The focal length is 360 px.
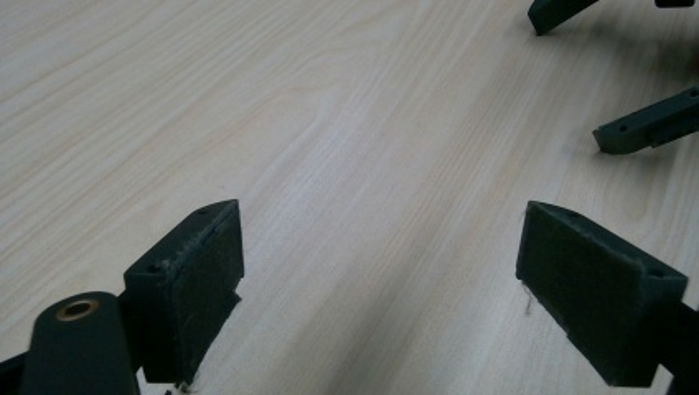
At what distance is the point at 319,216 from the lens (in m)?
0.162

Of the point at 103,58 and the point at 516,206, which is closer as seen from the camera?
the point at 516,206

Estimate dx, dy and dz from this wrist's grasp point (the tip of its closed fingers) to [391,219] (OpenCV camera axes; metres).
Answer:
(0.009, 0.004, 0.050)

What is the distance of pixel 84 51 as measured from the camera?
0.677ft

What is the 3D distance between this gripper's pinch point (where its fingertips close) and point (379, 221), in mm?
50

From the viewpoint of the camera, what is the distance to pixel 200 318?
7.3 centimetres

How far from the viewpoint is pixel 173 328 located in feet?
0.212

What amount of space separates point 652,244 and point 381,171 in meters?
0.128

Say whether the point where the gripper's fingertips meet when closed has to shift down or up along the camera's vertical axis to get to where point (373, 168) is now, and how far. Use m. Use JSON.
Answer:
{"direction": "up", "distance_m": 0.020}

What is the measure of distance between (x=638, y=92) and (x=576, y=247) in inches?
7.80

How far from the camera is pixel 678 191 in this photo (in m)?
0.177

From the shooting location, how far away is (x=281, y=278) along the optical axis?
147 millimetres

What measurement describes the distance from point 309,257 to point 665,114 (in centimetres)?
16.8

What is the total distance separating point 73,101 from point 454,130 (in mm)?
203

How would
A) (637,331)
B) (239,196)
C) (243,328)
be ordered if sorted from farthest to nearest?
(239,196), (243,328), (637,331)

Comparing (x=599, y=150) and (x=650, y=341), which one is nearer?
(x=650, y=341)

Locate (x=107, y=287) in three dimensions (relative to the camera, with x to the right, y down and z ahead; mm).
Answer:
(-96, 36, 142)

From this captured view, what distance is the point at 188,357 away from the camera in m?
0.068

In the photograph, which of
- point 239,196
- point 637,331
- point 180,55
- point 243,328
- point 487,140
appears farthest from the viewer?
point 180,55

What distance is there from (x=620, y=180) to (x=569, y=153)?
2.7cm

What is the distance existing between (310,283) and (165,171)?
0.089m

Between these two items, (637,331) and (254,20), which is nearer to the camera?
(637,331)

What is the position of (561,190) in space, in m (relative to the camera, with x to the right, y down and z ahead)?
(0.105, -0.003, 0.175)

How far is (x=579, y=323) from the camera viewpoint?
7.4 cm

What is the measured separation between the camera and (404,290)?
0.147 meters

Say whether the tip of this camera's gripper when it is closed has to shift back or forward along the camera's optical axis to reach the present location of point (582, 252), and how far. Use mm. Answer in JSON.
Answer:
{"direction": "back", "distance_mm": 40}

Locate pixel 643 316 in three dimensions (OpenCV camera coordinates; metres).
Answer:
(0.052, 0.021, 0.062)
